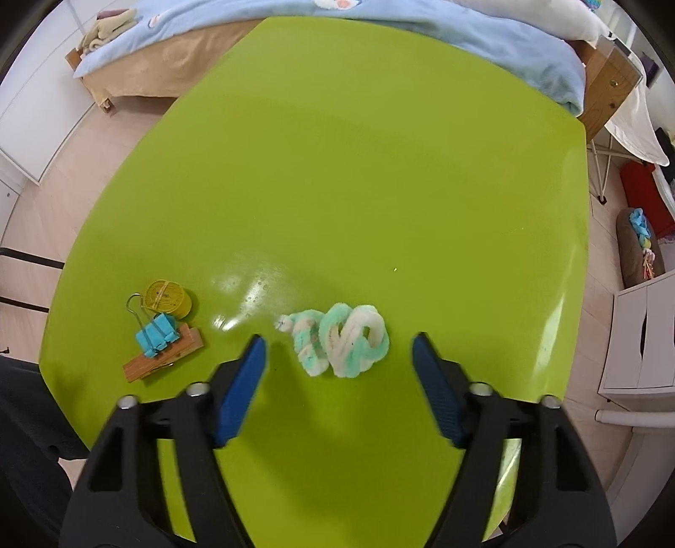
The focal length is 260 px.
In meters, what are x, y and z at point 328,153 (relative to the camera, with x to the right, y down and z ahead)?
(-0.006, -0.080, 0.161)

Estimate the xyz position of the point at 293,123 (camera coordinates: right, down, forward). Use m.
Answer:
(-0.033, -0.113, 0.170)

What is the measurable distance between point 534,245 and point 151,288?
0.25 metres

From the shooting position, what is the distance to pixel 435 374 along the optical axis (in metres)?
0.09

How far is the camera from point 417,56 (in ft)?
0.66

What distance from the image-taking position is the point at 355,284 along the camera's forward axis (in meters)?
0.14

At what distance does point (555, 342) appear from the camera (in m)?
0.13

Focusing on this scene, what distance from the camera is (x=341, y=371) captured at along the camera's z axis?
0.10 m

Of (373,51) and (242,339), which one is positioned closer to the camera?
(242,339)

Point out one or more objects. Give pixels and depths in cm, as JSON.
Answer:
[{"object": "table", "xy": [380, 169], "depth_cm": 15.7}, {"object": "wooden strip", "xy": [165, 358], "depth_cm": 11.4}, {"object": "binder clip", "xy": [156, 335], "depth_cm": 11.0}, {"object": "green-white fuzzy coil", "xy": [342, 342], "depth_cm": 10.1}]

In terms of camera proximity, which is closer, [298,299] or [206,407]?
[206,407]

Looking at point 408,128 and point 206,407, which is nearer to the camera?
point 206,407

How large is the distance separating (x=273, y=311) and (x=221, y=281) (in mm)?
37

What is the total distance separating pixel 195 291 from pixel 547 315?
0.744 ft

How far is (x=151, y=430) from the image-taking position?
0.06m

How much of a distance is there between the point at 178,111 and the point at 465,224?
0.902ft

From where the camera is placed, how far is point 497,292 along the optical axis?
13.6cm

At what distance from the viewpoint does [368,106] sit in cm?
17.5
